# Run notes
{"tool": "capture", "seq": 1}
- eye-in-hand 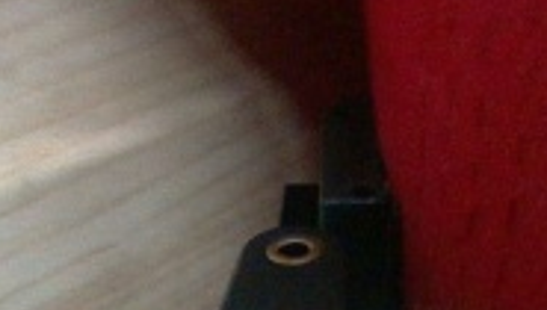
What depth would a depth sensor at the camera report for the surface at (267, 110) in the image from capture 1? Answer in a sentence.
The camera is 129 mm from the surface at (267, 110) in the image from capture 1.
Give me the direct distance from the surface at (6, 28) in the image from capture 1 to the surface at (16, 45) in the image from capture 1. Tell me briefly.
~3 mm
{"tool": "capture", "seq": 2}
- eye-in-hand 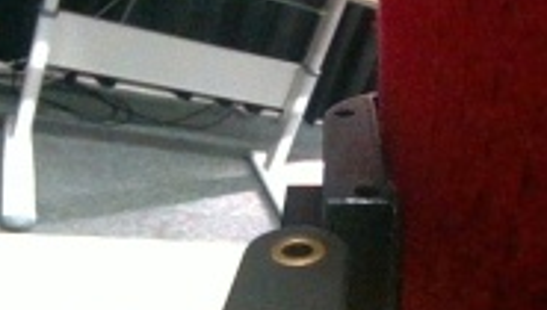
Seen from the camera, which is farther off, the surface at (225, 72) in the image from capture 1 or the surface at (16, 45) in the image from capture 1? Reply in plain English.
Looks like the surface at (225, 72) in the image from capture 1.
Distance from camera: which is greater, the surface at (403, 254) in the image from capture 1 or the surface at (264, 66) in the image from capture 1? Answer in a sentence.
The surface at (264, 66) in the image from capture 1 sits farther back.
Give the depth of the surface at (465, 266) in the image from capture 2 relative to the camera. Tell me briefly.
67 mm, roughly.
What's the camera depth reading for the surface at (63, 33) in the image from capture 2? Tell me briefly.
1682 mm.
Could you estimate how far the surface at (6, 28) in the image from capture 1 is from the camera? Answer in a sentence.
It's 103 mm away.
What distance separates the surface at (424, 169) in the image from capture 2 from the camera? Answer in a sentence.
Its depth is about 74 mm.
